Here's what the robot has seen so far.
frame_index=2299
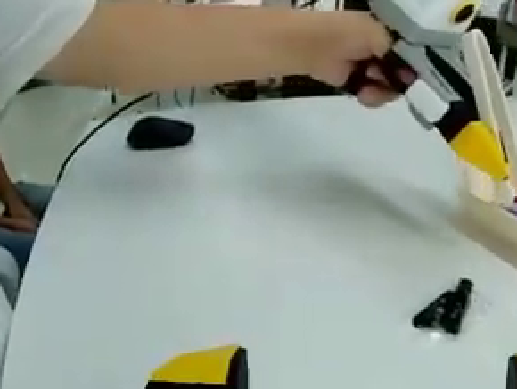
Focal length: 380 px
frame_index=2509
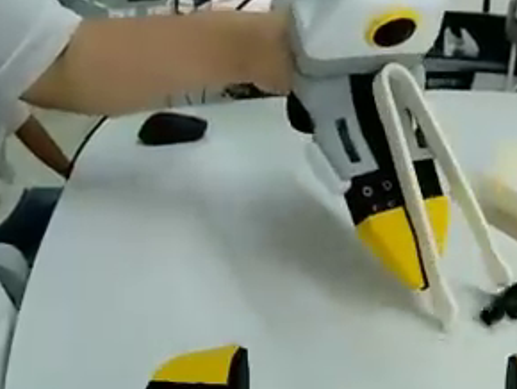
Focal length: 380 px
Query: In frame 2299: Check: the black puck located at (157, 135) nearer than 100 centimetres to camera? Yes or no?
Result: Yes.
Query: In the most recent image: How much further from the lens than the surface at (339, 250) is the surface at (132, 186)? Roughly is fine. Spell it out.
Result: Twelve centimetres.
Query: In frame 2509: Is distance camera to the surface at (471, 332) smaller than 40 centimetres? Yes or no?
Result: Yes.
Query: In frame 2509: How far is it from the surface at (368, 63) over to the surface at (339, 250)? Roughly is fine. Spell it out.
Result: Thirteen centimetres.
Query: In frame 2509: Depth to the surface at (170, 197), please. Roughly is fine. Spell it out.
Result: Thirty-five centimetres.
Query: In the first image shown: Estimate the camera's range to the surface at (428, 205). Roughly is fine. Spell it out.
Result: Thirty-three centimetres.
